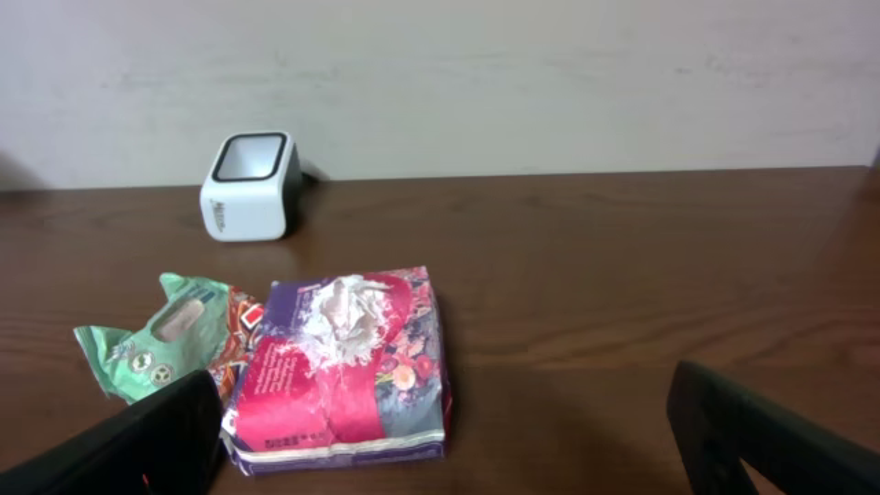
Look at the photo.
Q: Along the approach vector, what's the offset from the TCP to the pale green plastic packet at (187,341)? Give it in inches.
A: 7.1
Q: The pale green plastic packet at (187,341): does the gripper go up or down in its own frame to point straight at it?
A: down
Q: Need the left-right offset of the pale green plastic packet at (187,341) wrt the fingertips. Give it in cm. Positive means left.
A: +17.4
